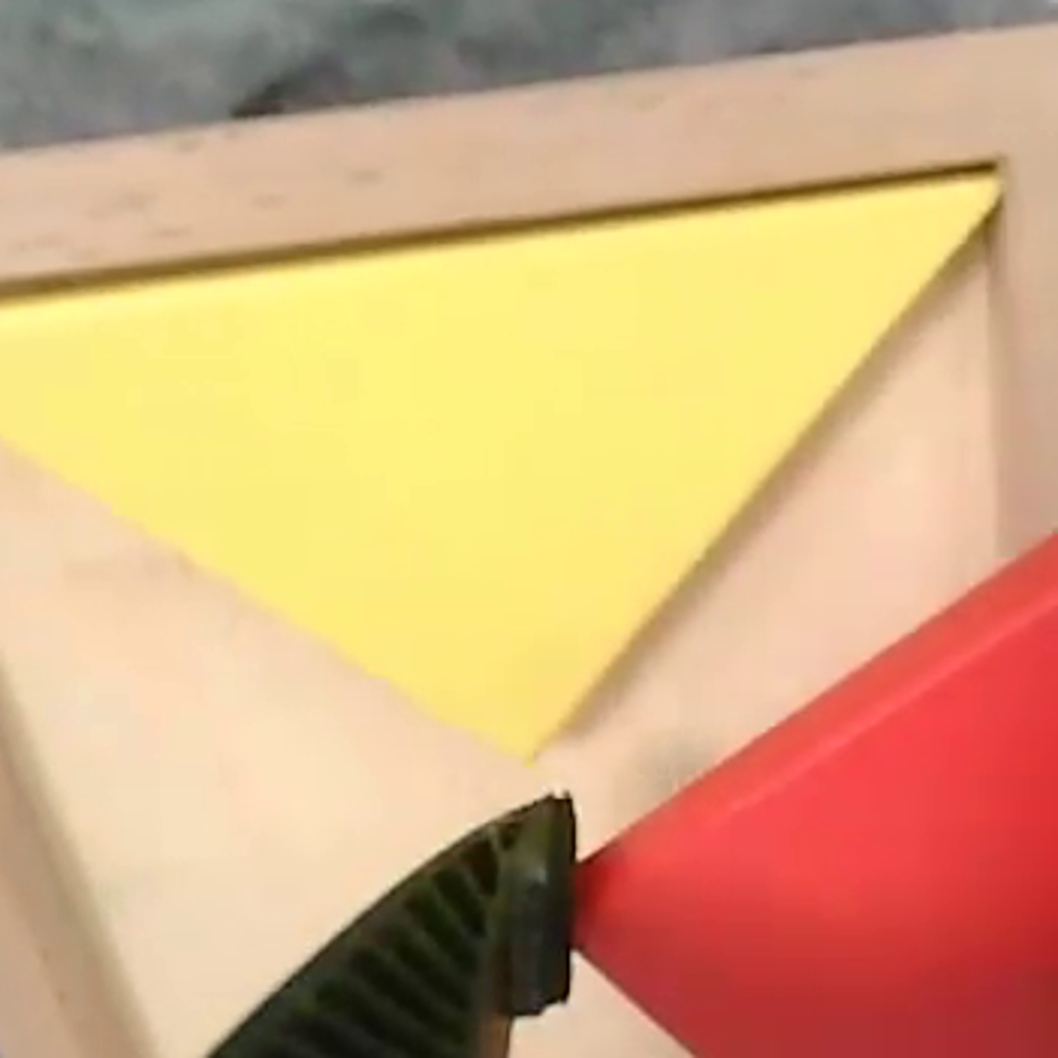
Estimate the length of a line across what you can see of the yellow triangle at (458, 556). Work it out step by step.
True span ≈ 4.9 cm
Opposite edges: (419, 244), (482, 737)
Span in pixels = √((482 − 419)² + (737 − 244)²) = 497 px
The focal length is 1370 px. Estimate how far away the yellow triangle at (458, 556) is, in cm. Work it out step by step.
Distance from the camera = focal length × true span ÷ span in pixels = 1370 × 4.9 ÷ 497 = 13.5 cm
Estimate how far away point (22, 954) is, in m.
0.148
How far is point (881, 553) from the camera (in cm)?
14.5
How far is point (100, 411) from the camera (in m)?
0.124
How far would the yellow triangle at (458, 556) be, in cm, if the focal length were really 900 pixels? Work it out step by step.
Distance from the camera = focal length × true span ÷ span in pixels = 900 × 4.9 ÷ 497 = 8.9 cm
